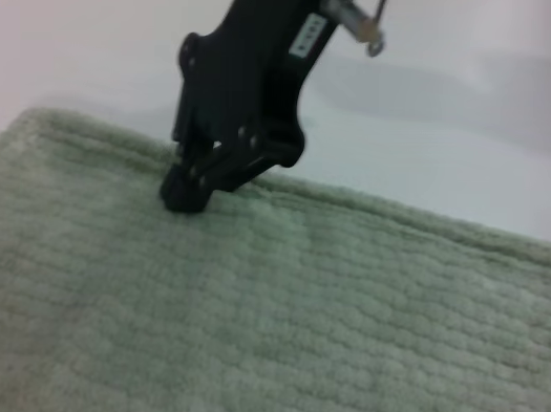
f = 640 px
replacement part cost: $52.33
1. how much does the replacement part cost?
$52.33
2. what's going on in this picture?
a black robotic gripper is touching the edge of a pale green textured cloth lying on a white surface.
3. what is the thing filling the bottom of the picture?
it's a soft, pale green cloth with a ribbed texture.
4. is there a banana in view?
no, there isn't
5. What's the depth to the towel at (x=234, y=350)? Reply in plain English.
It's 25.9 centimeters away.
